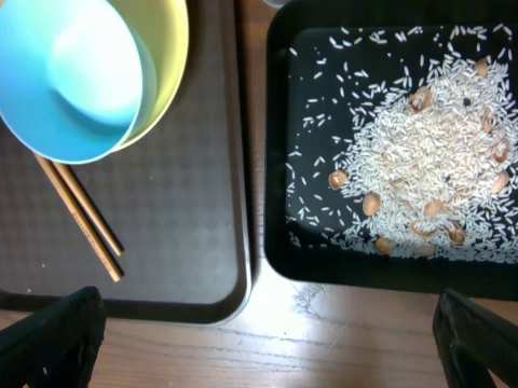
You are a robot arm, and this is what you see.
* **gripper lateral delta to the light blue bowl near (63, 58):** 0.16 m to the left
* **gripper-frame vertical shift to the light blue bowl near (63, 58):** 0.05 m up
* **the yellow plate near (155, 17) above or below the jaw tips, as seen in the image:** above
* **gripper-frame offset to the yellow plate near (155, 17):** 0.08 m to the left / 0.08 m up / 0.22 m forward
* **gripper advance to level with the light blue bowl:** 0.22 m
